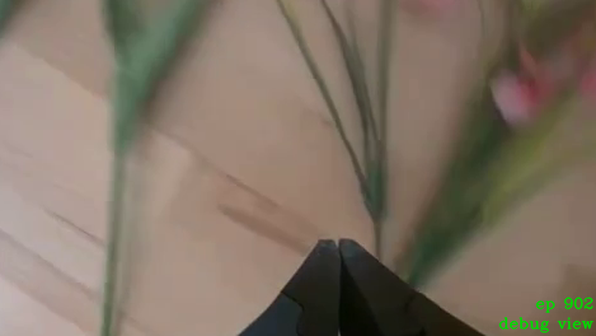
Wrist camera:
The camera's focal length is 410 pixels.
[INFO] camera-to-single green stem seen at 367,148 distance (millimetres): 191
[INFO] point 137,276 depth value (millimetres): 216
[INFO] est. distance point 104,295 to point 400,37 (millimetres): 201
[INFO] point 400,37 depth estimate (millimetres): 183
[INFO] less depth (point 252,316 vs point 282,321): point 282,321
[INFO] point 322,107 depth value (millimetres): 192
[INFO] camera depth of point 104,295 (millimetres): 221
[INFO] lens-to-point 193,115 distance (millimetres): 201
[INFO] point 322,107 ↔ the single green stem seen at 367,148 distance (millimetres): 28
